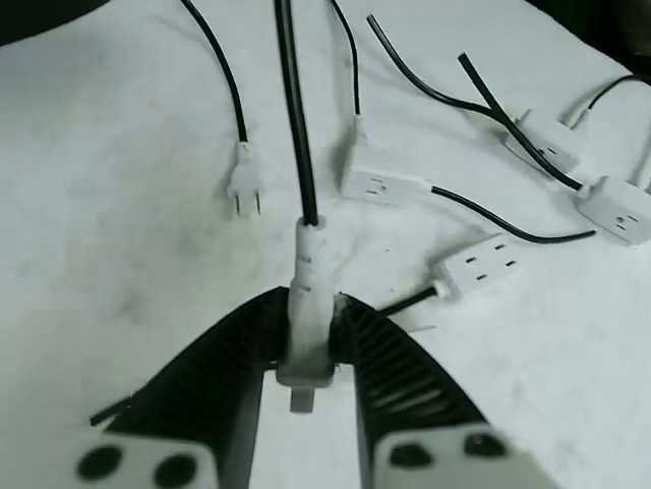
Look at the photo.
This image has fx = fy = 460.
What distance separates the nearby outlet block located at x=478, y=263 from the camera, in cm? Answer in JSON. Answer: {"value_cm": 28}
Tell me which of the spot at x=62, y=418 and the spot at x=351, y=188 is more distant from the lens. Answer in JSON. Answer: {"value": "spot at x=351, y=188"}
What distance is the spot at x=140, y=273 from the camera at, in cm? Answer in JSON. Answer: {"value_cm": 27}
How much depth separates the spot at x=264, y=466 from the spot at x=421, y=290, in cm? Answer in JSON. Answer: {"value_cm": 5}
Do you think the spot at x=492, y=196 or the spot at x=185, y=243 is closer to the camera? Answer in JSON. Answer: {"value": "spot at x=185, y=243"}
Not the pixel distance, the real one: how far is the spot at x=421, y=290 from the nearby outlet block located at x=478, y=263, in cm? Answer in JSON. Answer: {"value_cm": 4}
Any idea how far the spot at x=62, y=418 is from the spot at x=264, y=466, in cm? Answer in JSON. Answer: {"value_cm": 11}
